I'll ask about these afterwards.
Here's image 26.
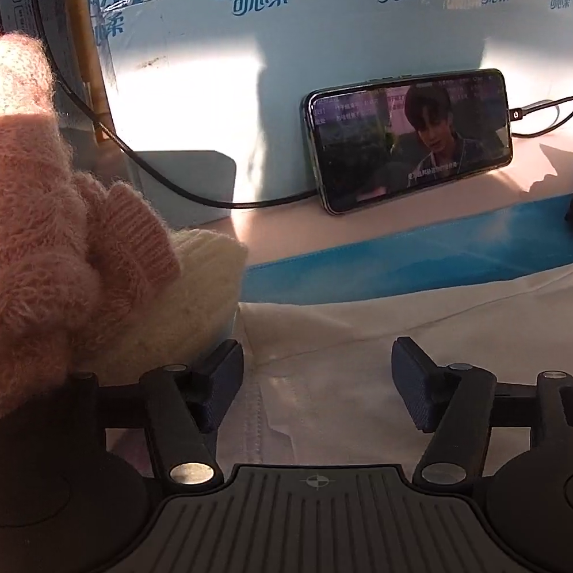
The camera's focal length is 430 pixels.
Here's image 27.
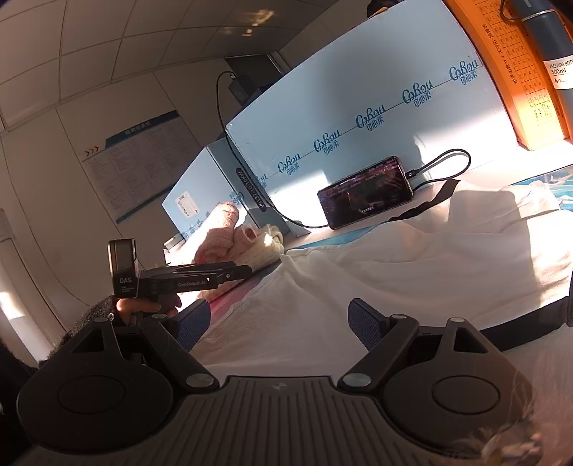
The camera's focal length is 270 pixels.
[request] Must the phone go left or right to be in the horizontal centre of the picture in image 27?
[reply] left
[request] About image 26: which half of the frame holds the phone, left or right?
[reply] right
